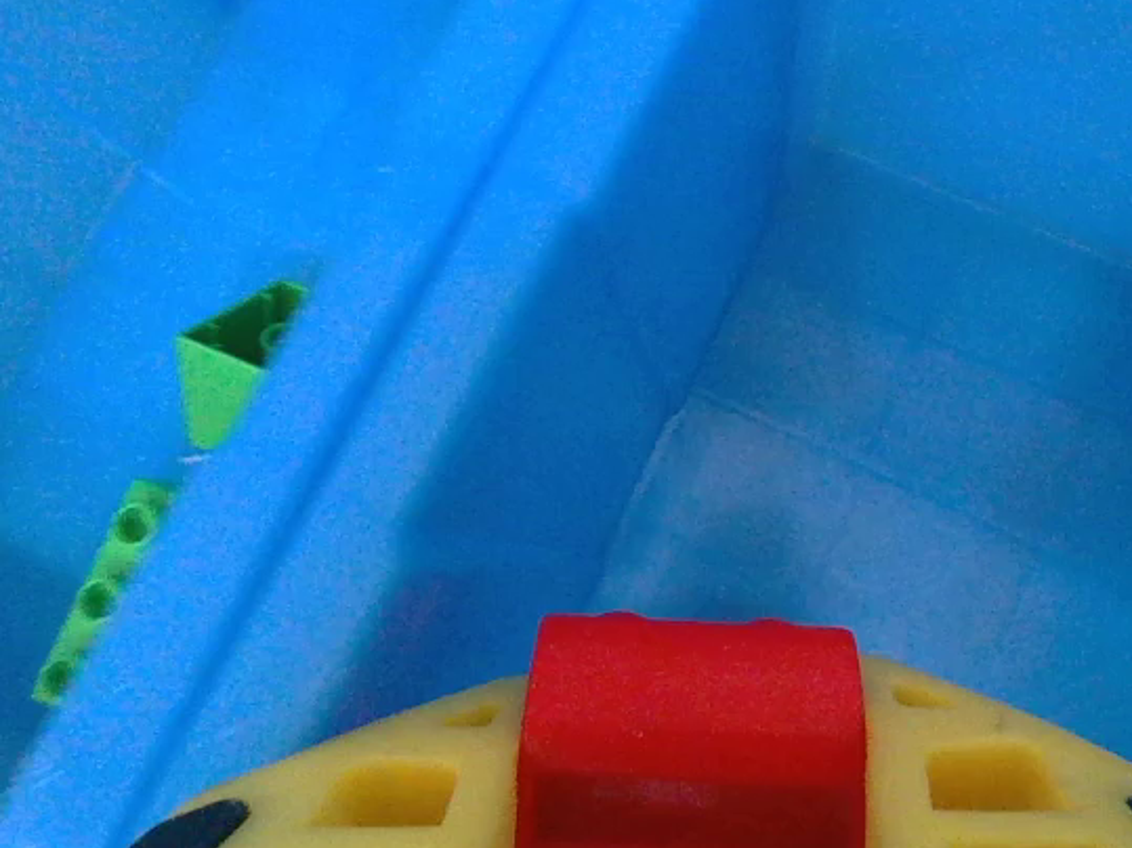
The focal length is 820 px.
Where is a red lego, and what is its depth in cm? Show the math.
Position in the image: (694, 754)
Endpoints: (519, 758), (864, 758)
Size in pixels = 864 − 519 = 345 px
True size ≈ 3.0 cm
Depth = focal length × true size / size in pixels = 820 × 3.0 / 345 = 7.1 cm
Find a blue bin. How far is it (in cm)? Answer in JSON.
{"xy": [855, 261], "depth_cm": 18.8}
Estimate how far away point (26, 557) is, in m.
0.19
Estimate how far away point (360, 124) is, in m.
0.20
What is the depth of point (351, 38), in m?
0.21
